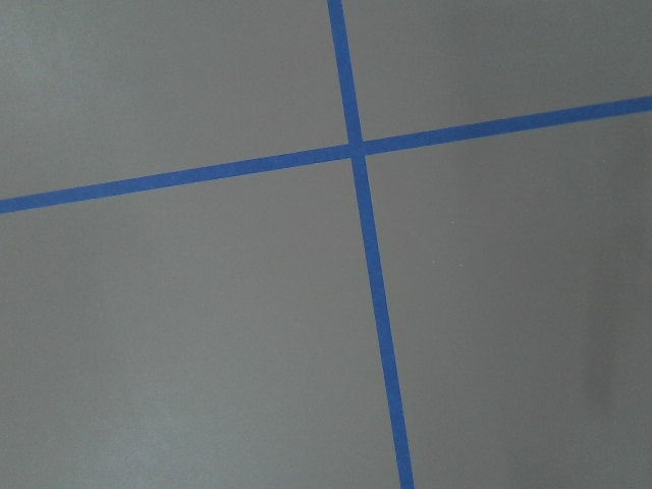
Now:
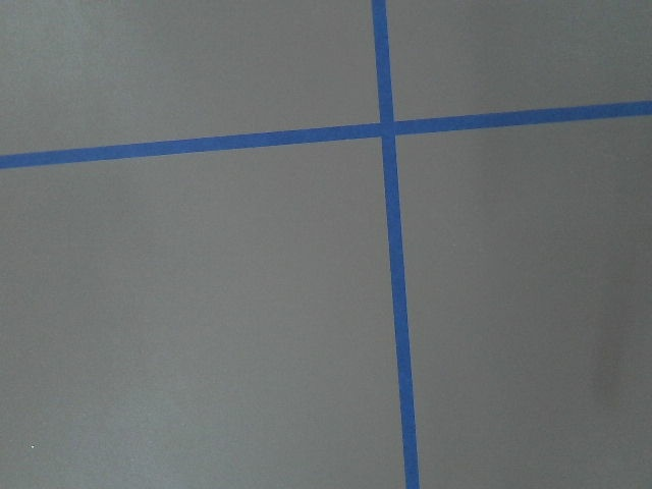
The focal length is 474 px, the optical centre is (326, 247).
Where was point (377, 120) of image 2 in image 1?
[345, 142]
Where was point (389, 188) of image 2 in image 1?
[363, 209]
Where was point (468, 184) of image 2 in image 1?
[442, 199]
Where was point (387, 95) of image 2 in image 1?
[354, 115]
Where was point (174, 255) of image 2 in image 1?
[153, 291]
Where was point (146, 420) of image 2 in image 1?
[139, 457]
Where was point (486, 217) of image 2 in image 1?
[463, 231]
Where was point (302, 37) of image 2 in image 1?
[262, 62]
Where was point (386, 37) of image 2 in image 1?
[348, 55]
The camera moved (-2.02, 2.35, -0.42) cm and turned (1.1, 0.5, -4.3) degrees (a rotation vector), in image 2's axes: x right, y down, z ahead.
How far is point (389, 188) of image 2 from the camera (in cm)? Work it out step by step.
Same point in image 1: (363, 209)
Lens distortion: small
With the camera's turn undone = (363, 209) rotated by (-1.1, -0.5, 4.3) degrees = (361, 221)
Shift in y = 221 − 188 = 33 px
Pixels from centre = 221 − 247 = -26 px
Depth = (focal length × move down − pixels from centre × move ahead) ÷ shift = (474 × 2.35 − (-26) × (-0.42)) ÷ 33 = (1113.9 − 10.92) ÷ 33 = 1102.98 ÷ 33 = 33.4 cm
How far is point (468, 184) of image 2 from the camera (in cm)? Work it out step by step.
Same point in image 1: (442, 199)
Lens distortion: small
With the camera's turn undone = (442, 199) rotated by (-1.1, -0.5, 4.3) degrees = (440, 217)
Shift in y = 217 − 184 = 33 px
Pixels from centre = 217 − 247 = -30 px
Depth = (focal length × move down − pixels from centre × move ahead) ÷ shift = (474 × 2.35 − (-30) × (-0.42)) ÷ 33 = (1113.9 − 12.6) ÷ 33 = 1101.3 ÷ 33 = 33.4 cm
